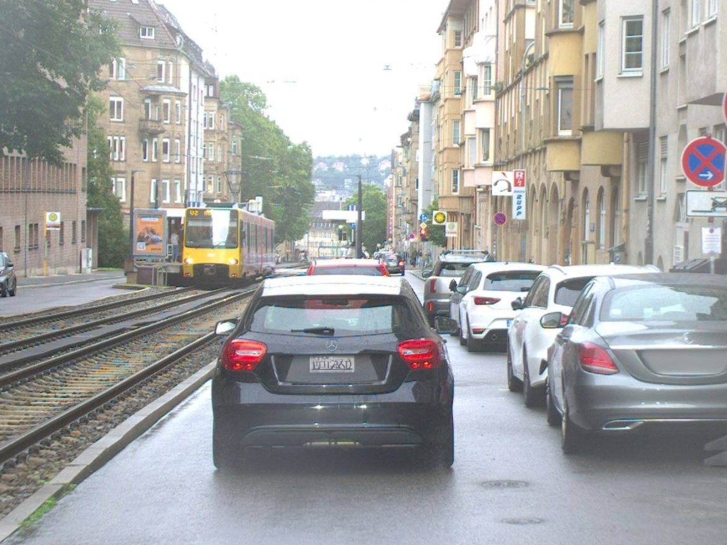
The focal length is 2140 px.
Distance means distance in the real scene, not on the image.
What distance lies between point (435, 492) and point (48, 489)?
2.72m

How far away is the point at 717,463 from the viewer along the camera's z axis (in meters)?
16.2

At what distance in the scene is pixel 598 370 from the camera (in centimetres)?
1842

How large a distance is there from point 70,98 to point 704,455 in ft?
131

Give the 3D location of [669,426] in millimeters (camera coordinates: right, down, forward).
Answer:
(2280, 1137, 15869)

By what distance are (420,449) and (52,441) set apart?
486 centimetres

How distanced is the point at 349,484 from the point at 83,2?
126ft

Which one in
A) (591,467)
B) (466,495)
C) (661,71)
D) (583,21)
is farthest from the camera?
(583,21)

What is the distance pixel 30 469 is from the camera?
16.5 m

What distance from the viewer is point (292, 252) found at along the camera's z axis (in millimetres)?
14837

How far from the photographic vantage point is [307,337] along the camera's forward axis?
49.0ft

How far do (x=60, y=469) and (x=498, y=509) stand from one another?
181 inches

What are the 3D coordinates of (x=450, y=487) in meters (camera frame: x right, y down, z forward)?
(0.59, 1.46, 14.58)

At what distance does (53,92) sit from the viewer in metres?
53.0

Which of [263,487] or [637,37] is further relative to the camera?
[637,37]

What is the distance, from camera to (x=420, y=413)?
14.9 m

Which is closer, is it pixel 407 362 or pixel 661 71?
pixel 407 362

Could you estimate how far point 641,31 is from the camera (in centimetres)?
4742

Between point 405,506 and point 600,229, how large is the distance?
48361mm

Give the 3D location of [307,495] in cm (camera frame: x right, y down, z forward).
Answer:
(-38, 150, 1447)

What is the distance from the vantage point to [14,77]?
173 feet

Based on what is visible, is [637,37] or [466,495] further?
[637,37]

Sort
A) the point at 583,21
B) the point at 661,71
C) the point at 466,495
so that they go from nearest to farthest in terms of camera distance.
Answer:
the point at 466,495 < the point at 661,71 < the point at 583,21
